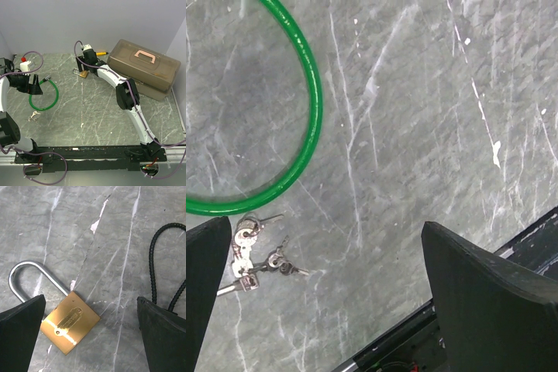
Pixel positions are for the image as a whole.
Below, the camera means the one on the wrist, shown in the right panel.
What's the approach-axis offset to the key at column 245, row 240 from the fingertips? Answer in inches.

3.1 inches

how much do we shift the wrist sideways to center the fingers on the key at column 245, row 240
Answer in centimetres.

left: 8.3 centimetres

